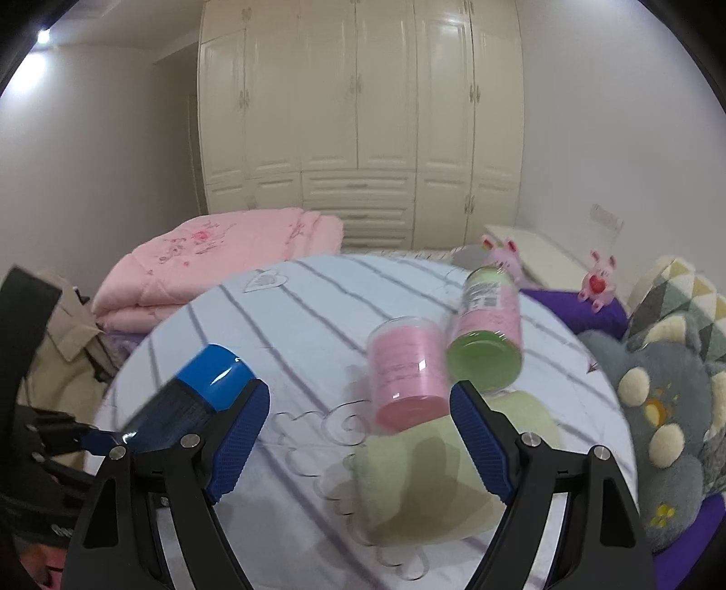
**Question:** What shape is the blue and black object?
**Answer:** Cylinder

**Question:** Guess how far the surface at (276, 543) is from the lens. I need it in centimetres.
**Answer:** 11.8 cm

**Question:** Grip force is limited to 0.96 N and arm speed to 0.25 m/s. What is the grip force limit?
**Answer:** 0.96 N

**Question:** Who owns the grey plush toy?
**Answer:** Can't tell from the photo.

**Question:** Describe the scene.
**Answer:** A few solid-looking coloured objects sit on a white surface with grey stripes, with dark gripper fingers in the foreground. Behind it are pale cabinets and folded pink bedding, and plush toys are on the right.

